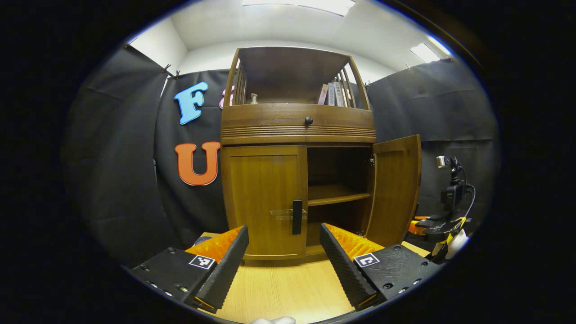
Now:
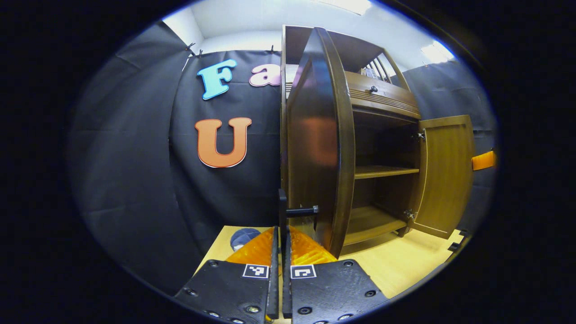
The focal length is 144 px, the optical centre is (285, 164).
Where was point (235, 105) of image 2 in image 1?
[207, 129]
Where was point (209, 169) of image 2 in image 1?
[189, 186]
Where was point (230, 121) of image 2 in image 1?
[203, 145]
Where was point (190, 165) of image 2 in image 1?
[174, 183]
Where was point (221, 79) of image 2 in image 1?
[194, 103]
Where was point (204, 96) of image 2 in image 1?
[181, 121]
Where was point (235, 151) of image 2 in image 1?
[208, 172]
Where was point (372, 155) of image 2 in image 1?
[334, 174]
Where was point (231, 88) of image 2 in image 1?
[203, 113]
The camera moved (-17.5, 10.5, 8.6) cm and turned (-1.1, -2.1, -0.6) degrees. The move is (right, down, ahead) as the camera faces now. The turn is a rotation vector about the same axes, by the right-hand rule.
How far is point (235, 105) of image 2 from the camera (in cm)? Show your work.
In image 1: (207, 129)
Lens distortion: too large to triangulate
Depth ≈ 68.6 cm
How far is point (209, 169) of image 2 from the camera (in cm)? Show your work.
In image 1: (189, 186)
Lens distortion: too large to triangulate
Depth ≈ 67.7 cm
